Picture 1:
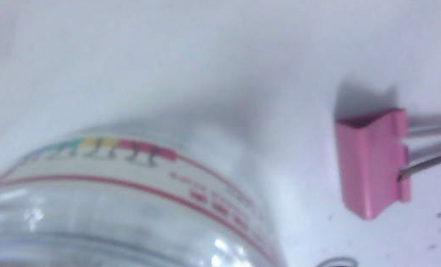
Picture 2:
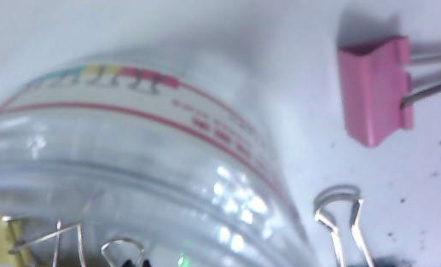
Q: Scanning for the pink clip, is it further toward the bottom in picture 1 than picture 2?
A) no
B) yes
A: B)
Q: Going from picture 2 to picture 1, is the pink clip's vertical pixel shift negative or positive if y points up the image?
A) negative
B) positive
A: A)
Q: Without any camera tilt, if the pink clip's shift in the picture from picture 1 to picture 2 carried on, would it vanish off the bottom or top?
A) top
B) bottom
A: A)
